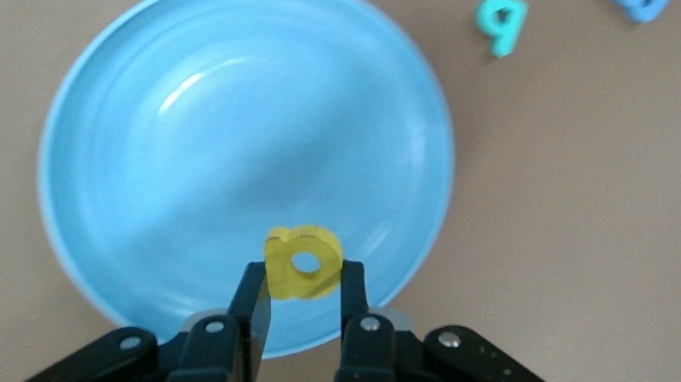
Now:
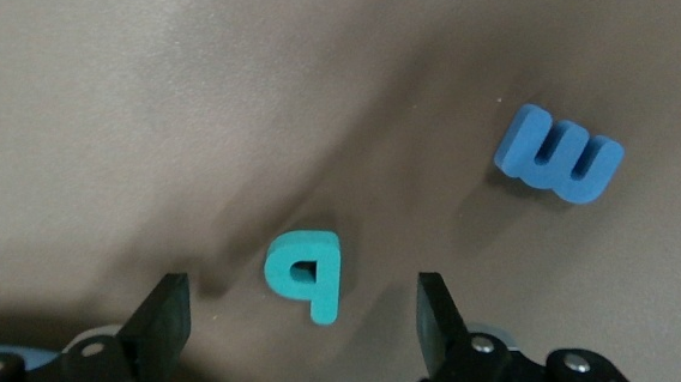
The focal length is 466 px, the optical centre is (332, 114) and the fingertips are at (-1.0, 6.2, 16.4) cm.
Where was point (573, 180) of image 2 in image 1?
[643, 6]
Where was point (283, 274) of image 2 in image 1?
[488, 17]
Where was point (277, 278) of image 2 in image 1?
[483, 19]
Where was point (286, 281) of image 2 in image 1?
[491, 19]
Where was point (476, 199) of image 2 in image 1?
[589, 5]
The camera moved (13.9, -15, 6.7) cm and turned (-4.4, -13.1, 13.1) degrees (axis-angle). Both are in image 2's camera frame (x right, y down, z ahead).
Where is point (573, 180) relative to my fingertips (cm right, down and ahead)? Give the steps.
In image 1: (643, 6)
Lens distortion: small
With the camera's turn undone = (643, 6) rotated by (4.4, 13.1, -13.1) degrees = (792, -159)
Disparity in y = -159 - 180 = -339 px
Pixels from centre = -159 - 114 = -273 px
Depth = (focal length × move down - pixels from centre × move ahead) / disparity = (466 × (-15) - (-273) × 6.7) / (-339) = (-6990 - (-1829.1)) / (-339) = -5160.9 / (-339) = 15.2 cm
Right of the camera = (x - centre x) × depth / focal length = (573 - 332) × 15.2 / 466 = 7.9 cm
Down from the camera = (y - centre y) × depth / focal length = (180 - 114) × 15.2 / 466 = 2.2 cm
From the fingertips = (right, down, depth) - fingertips = (7.9, 2.2, 15.2) - (-1.0, 6.2, 16.4) = (8.9, -4.0, -1.2) cm
If I closed now, would that point be between the fingertips? no
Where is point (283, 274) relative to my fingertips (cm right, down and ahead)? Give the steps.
In image 1: (488, 17)
Lens distortion: small
With the camera's turn undone = (488, 17) rotated by (4.4, 13.1, -13.1) degrees = (588, -84)
Disparity in y = -84 - 274 = -358 px
Pixels from centre = -84 - 114 = -198 px
Depth = (focal length × move down - pixels from centre × move ahead) / disparity = (466 × (-15) - (-198) × 6.7) / (-358) = (-6990 - (-1326.6)) / (-358) = -5663.4 / (-358) = 15.8 cm
Right of the camera = (x - centre x) × depth / focal length = (283 - 332) × 15.8 / 466 = -1.7 cm
Down from the camera = (y - centre y) × depth / focal length = (274 - 114) × 15.8 / 466 = 5.4 cm
From the fingertips = (right, down, depth) - fingertips = (-1.7, 5.4, 15.8) - (-1.0, 6.2, 16.4) = (-0.7, -0.8, -0.6) cm
If I closed now, would that point be between the fingertips? yes
